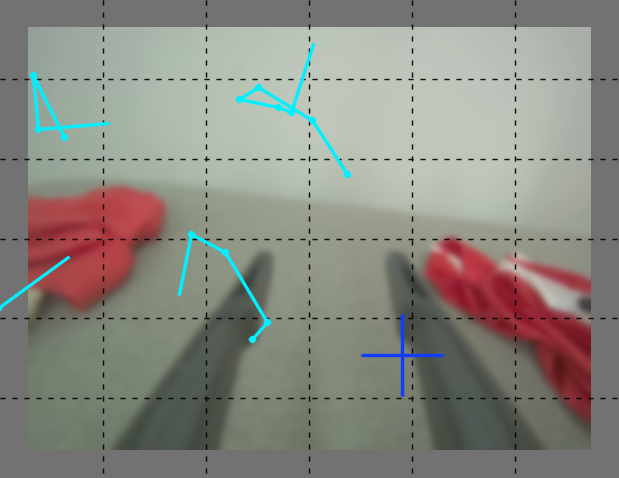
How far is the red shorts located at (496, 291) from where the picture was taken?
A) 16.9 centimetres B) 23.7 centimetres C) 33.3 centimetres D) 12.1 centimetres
B
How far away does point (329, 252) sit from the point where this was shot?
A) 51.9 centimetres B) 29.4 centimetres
B
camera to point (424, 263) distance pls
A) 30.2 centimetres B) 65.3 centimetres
A
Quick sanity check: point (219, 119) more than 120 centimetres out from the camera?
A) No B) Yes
A
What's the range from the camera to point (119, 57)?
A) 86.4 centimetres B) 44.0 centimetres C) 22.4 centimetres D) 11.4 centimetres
B
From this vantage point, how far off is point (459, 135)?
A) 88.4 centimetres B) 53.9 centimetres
B
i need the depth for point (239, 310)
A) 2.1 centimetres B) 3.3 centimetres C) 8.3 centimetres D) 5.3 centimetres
C
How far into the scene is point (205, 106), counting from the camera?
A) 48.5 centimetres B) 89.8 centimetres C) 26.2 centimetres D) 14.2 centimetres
A
